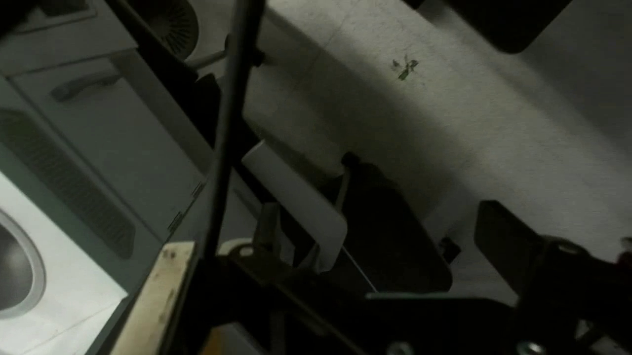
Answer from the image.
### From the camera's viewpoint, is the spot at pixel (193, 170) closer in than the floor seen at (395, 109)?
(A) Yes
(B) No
(A)

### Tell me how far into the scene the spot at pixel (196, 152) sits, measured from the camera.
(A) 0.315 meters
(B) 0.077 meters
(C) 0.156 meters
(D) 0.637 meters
(D)

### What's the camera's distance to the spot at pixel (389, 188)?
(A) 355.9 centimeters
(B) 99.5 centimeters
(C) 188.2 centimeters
(B)

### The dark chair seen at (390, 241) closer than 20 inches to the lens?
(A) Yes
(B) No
(B)

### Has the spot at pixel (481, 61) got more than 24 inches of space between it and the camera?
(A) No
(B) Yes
(B)

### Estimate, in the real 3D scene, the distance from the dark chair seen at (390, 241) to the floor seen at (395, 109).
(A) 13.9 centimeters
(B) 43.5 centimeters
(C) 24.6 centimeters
(B)

